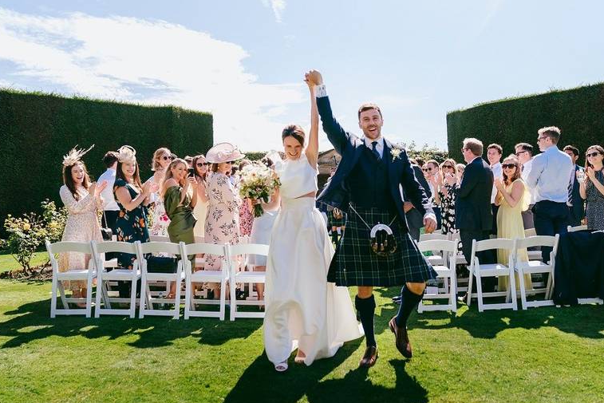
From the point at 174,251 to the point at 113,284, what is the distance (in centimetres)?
205

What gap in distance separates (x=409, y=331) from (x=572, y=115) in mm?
11674

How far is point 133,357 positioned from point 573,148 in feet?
23.8

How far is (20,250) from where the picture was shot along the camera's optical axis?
29.6ft

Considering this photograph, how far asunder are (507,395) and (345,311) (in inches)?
61.3

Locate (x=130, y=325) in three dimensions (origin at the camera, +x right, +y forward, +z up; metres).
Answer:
(-1.84, 5.28, -1.33)

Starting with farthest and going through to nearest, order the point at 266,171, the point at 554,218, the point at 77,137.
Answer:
the point at 77,137 → the point at 554,218 → the point at 266,171

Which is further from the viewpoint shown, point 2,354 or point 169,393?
point 2,354

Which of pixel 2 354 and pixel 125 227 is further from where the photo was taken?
pixel 125 227

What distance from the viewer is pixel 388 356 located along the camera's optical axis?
3963 mm

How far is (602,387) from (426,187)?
3.91 m

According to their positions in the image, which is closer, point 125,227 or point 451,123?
point 125,227

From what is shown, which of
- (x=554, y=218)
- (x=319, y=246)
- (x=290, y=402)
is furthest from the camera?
(x=554, y=218)

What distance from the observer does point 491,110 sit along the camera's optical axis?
15779 mm

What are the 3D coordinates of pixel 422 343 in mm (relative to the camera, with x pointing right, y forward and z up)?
(1094, 4254, -1285)

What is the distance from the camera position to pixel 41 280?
8.46 metres

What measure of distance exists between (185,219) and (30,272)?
4.45m

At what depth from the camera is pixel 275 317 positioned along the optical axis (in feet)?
12.7

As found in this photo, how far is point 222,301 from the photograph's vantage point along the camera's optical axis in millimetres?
5203

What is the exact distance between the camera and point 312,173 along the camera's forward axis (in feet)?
13.4

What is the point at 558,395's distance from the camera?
3051mm

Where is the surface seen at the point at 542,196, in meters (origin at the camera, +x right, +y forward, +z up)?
(3.29, 6.26, 0.06)

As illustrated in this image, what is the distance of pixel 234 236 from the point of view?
6.57 m
